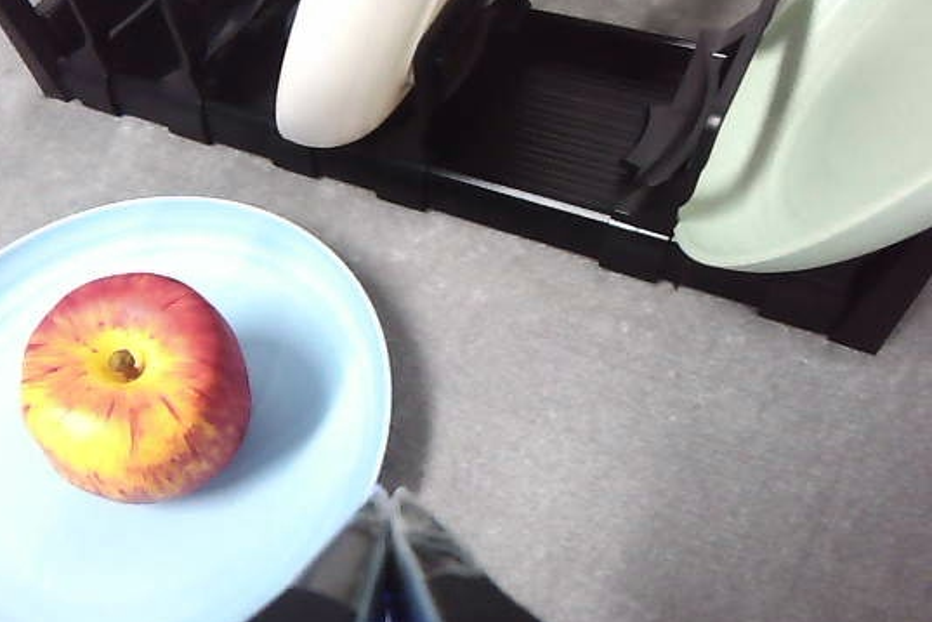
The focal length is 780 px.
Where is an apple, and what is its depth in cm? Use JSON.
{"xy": [136, 379], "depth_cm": 24.2}
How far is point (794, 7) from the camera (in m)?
0.322
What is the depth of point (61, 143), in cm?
39.2
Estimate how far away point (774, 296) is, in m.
0.281
